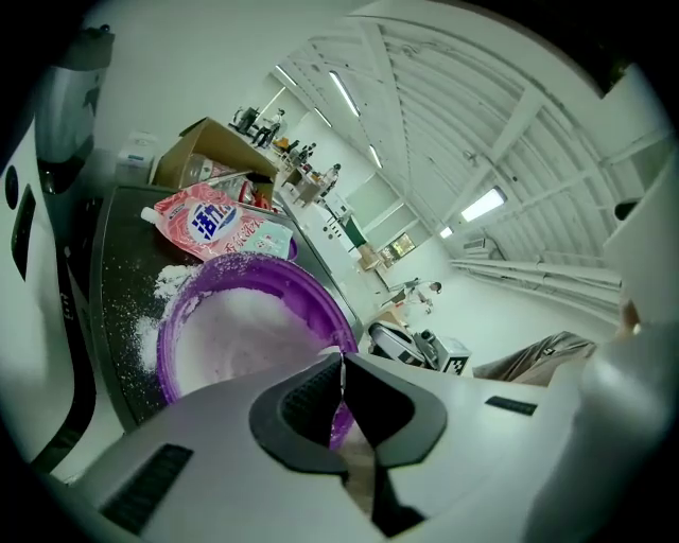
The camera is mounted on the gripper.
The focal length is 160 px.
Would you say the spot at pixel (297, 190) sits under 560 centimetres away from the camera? yes
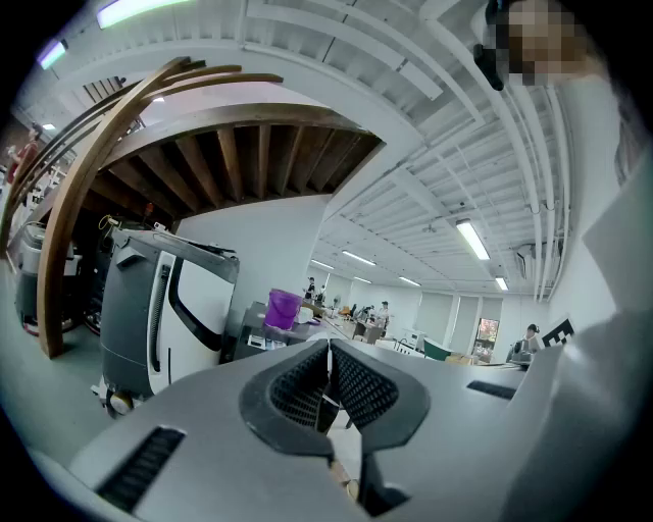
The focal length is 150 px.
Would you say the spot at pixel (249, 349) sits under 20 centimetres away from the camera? no
